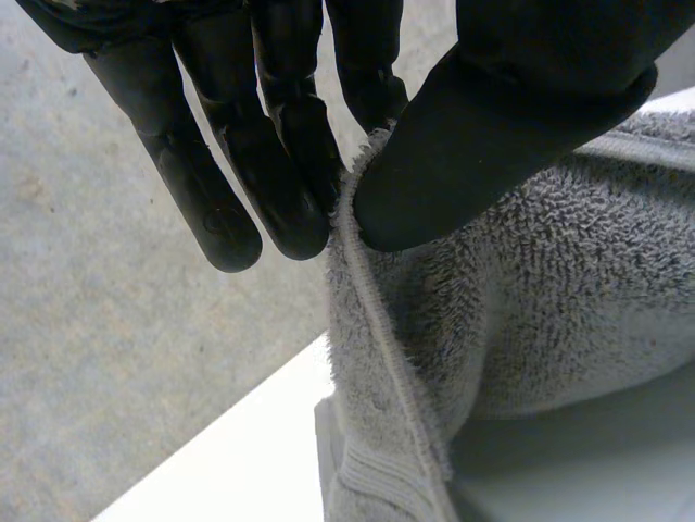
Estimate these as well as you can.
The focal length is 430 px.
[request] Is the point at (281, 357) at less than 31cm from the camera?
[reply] No
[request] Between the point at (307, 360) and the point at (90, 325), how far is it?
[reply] In the real scene, the point at (90, 325) and the point at (307, 360) are separated by 30.7cm, point to point.
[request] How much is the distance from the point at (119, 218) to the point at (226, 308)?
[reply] As the crow flies, the point at (119, 218) to the point at (226, 308) is 19.6cm.
